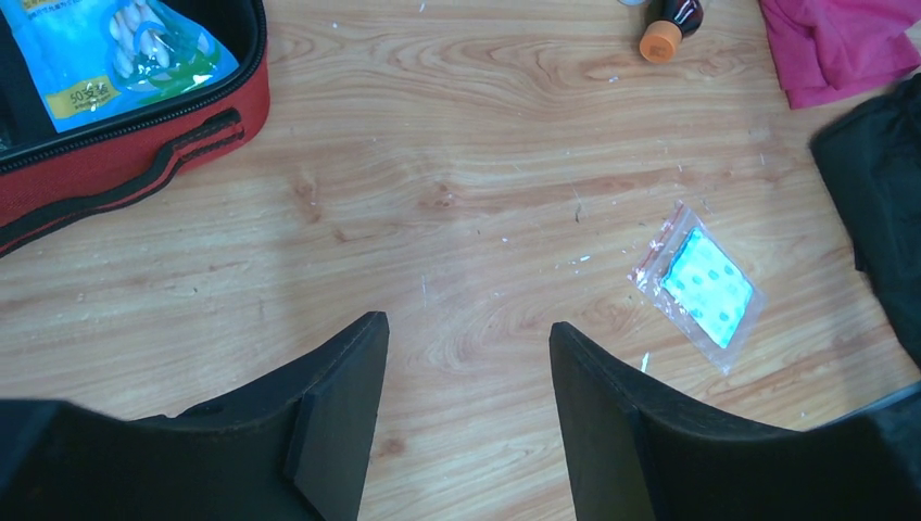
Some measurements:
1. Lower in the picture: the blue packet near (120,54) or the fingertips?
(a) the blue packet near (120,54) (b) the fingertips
b
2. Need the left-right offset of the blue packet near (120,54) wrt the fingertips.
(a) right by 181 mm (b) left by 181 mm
b
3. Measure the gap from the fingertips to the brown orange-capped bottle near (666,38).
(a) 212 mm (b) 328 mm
b
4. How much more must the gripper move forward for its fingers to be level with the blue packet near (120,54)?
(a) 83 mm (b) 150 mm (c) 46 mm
b
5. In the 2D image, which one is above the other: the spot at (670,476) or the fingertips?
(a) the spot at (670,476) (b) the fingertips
b
